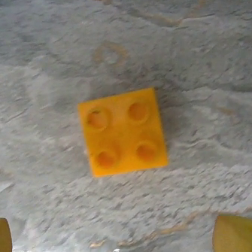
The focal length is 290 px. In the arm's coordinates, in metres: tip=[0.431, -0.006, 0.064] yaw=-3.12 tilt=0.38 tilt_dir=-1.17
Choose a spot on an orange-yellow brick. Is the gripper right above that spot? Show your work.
Orange-yellow brick: pixel (123, 131)
Going straight down, the gripper lands at: (126, 185)
Error right in the picture ≈ 0.002 m
Error up in the picture ≈ 0.028 m
Picture right, in the arm's axes = (cos(yaw), sin(yaw)) = (cos(-3.12), sin(-3.12)) = (-1.000, -0.022)
Picture up, in the arm's axes = (-sin(yaw), cos(yaw)) = (0.022, -1.000)
Move = error right × picture right + error up × picture up = 0.002 × (-1.000, -0.022) + 0.028 × (0.022, -1.000) = (-0.001, -0.028) m
Goal = tip + move = (0.431, -0.006) + (-0.001, -0.028) = (0.430, -0.034) m
Distance to move = √((-0.001)² + (-0.028)²) = 0.028 m
Lined up (within 0.02 m)? 0.028 ≥ 0.02, so no
